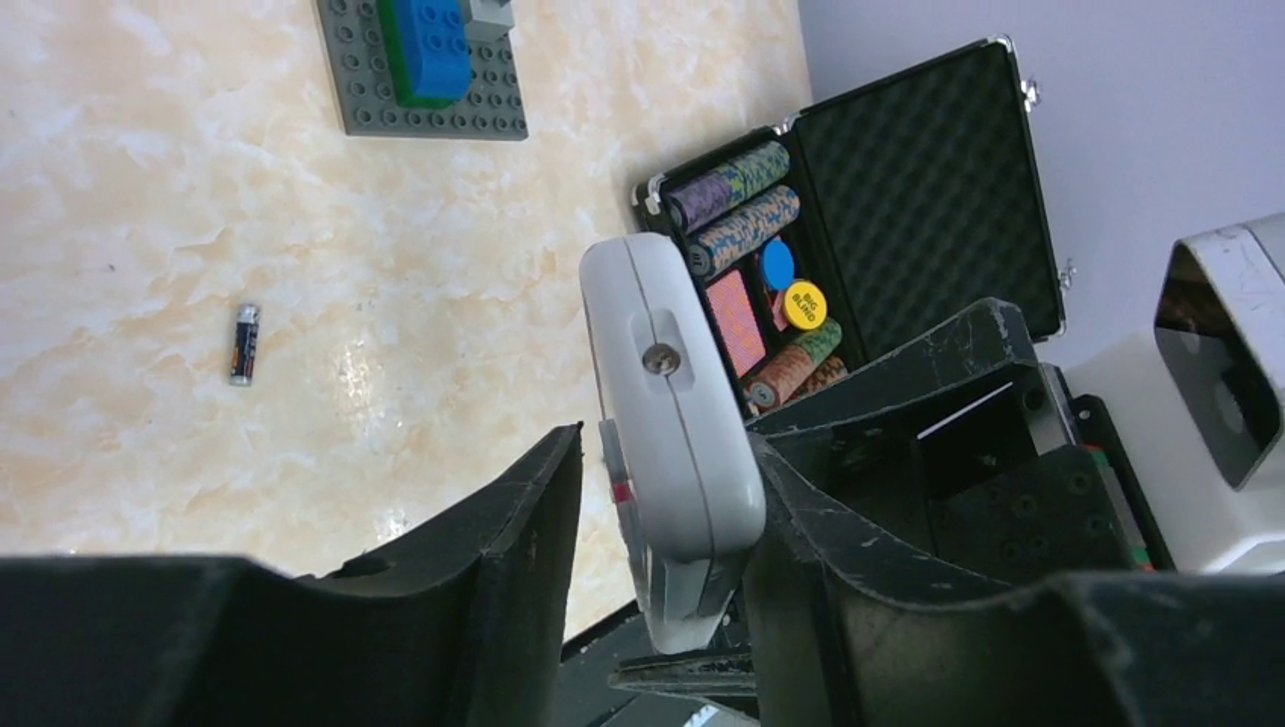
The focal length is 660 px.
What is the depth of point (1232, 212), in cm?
58.8
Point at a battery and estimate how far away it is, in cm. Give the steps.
Pixel: (246, 343)
Endpoints: (240, 386), (249, 303)
Size in the image = √((249 − 240)² + (386 − 303)²) = 83 px
Real size ≈ 4.4 cm
Depth = focal length × real size ÷ size in the image = 660 × 4.4 ÷ 83 = 35.0 cm
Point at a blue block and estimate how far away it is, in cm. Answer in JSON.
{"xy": [423, 67], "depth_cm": 37.7}
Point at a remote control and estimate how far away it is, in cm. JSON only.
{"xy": [673, 408], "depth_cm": 11.0}
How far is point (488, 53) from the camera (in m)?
0.449
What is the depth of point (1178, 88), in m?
0.595
